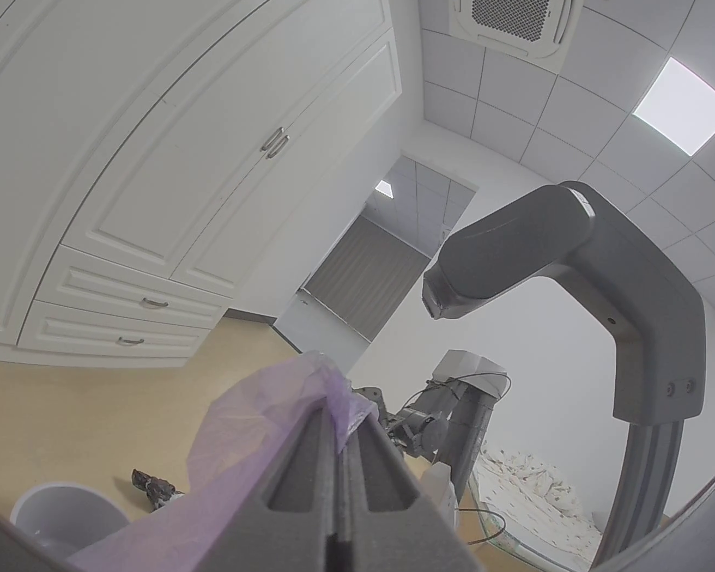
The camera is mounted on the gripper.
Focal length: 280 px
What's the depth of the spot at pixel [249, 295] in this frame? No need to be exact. ~2.29 meters.
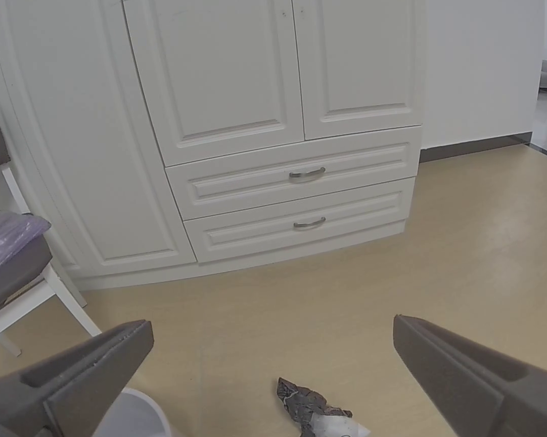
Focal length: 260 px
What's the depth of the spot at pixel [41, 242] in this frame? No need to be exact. ~0.45 meters.
